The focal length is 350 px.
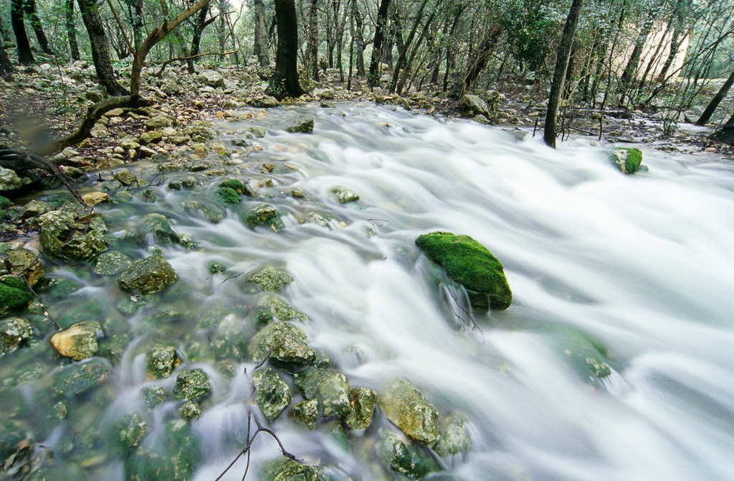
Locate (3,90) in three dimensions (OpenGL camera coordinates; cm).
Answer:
(-574, 236, -552)

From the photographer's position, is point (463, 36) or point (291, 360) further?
point (463, 36)

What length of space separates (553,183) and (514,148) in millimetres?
1700

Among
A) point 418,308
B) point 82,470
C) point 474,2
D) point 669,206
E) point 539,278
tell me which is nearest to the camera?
point 82,470

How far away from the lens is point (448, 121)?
368 inches

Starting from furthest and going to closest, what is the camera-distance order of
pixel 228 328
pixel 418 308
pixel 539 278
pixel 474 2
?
pixel 474 2, pixel 539 278, pixel 418 308, pixel 228 328

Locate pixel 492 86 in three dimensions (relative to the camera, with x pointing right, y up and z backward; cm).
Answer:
(514, 632, -1436)

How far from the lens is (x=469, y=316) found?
10.2ft

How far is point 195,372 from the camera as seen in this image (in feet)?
7.24

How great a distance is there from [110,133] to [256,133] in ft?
7.28

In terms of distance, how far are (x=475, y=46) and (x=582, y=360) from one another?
33.9 feet

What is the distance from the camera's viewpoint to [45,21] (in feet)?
35.4

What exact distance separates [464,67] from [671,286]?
28.6ft

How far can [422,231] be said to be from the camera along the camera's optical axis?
4.38m

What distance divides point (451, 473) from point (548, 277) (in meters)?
2.64

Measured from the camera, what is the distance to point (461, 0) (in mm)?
10508

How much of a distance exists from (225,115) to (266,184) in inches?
147

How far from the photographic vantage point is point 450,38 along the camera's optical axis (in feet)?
35.2

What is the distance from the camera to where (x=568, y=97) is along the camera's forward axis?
7512mm

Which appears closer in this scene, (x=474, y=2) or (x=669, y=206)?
(x=669, y=206)

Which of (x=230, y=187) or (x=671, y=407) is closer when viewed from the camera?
(x=671, y=407)

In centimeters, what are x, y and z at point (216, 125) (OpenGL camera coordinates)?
(-287, 217, -663)

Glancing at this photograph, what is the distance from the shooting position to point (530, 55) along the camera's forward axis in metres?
10.8
